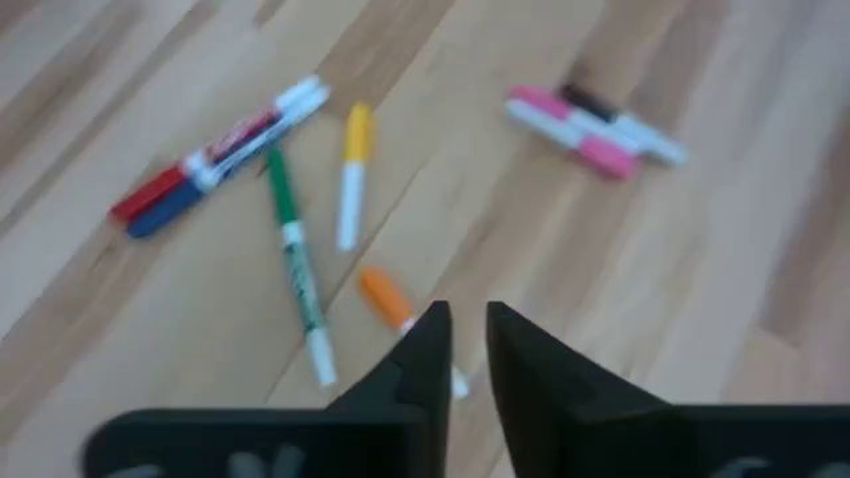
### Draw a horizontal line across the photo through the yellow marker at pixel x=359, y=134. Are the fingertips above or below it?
Below.

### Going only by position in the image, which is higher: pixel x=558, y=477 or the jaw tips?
The jaw tips.

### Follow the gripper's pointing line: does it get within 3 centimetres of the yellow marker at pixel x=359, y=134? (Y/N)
N

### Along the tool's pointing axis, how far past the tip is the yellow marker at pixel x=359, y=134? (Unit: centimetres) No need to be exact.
16 centimetres.

